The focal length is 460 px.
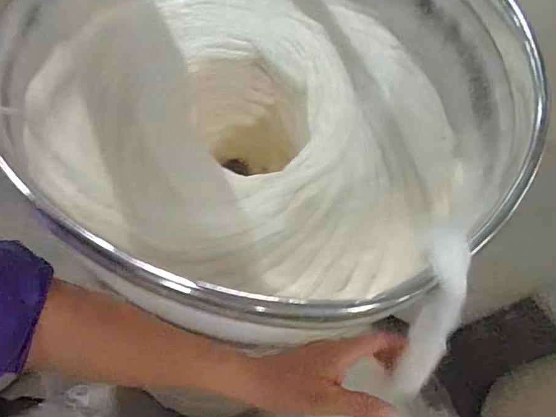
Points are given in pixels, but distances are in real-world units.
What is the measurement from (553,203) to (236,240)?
84.6cm

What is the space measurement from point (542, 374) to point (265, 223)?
109.7cm

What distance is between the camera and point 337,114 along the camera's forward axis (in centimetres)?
50.2

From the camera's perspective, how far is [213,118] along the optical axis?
576 mm

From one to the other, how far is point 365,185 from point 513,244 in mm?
767

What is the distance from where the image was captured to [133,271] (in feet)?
0.942

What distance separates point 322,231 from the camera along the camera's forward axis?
455 millimetres

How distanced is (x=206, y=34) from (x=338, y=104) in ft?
0.560

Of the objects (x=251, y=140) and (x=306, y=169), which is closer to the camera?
(x=306, y=169)

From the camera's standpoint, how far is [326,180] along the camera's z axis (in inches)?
18.58

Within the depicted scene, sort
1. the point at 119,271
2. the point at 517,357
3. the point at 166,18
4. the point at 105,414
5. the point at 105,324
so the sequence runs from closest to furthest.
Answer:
the point at 119,271, the point at 105,324, the point at 166,18, the point at 105,414, the point at 517,357

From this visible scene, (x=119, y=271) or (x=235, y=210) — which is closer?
(x=119, y=271)

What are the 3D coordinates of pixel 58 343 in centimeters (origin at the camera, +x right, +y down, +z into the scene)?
(-16.9, 10.4, 32.9)

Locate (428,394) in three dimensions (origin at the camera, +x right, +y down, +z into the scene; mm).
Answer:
(430, 544, 1394)

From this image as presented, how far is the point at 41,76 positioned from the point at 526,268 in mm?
1067

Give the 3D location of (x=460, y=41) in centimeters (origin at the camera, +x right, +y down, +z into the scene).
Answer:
(19.7, -18.3, 54.5)

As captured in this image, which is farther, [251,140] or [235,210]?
[251,140]

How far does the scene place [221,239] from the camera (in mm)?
430

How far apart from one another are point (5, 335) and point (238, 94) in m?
0.378

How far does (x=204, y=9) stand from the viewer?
53.9 cm

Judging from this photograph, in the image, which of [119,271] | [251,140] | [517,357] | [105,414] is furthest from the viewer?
[517,357]

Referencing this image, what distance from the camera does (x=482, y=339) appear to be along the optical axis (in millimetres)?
1438

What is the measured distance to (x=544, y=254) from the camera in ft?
3.572
